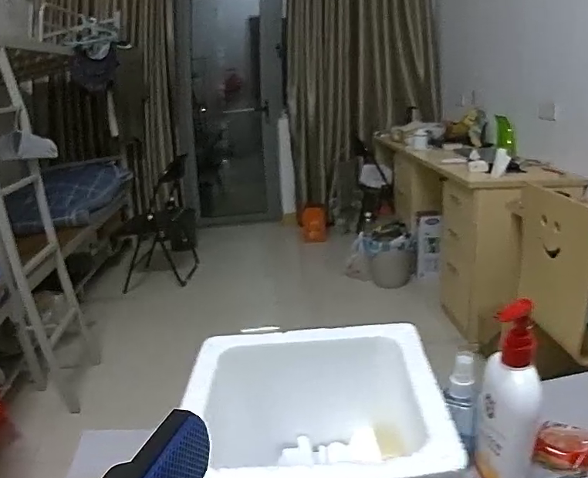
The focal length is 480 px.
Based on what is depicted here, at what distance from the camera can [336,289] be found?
2634mm

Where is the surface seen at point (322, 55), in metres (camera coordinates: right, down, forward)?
(0.171, -1.408, 3.469)

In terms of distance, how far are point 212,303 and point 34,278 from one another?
101.4 cm

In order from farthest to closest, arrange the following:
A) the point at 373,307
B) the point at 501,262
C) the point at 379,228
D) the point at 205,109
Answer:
the point at 205,109, the point at 379,228, the point at 373,307, the point at 501,262

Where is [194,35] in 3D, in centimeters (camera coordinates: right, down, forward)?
(-87.2, -162.8, 355.7)

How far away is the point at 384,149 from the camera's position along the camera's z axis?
3348 mm

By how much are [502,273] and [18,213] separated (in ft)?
9.342

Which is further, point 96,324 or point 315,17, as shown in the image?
point 315,17

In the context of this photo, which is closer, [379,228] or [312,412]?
[312,412]

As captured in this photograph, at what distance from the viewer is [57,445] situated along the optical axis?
1501 millimetres

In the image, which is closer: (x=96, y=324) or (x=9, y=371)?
(x=9, y=371)

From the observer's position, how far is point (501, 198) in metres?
1.705

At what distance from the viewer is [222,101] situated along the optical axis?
12.241 feet

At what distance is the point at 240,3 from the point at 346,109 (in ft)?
4.104

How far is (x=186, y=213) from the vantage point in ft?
10.947

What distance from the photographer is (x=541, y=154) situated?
210.6cm

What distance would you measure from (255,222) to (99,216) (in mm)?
1445

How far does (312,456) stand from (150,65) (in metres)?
3.586

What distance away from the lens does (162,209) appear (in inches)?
119.64

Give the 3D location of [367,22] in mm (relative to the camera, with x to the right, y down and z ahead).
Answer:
(499, -1687, 3408)

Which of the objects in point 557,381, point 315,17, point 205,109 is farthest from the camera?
point 205,109

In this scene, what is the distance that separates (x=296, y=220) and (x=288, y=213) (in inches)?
3.91

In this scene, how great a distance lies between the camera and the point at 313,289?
266.1 centimetres
